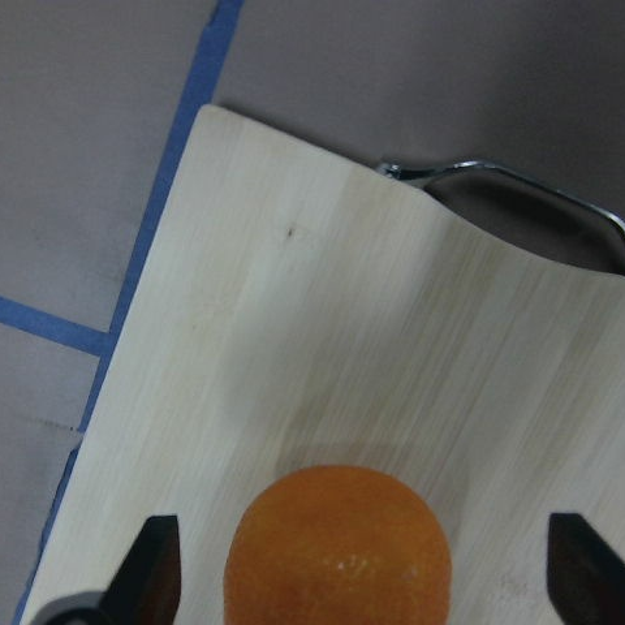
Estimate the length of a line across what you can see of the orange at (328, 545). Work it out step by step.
True size ≈ 6.3 cm
Edges: (232, 545), (447, 545)
Size in the image = 447 - 232 = 215 px
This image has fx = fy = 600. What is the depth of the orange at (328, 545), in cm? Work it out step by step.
Distance from the camera = focal length * true size / size in the image = 600 * 6.3 / 215 = 17.6 cm
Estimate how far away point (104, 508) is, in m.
0.211
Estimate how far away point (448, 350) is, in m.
0.196
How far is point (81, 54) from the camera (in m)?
0.188
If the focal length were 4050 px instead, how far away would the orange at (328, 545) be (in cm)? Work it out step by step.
Distance from the camera = focal length * true size / size in the image = 4050 * 6.3 / 215 = 118.7 cm
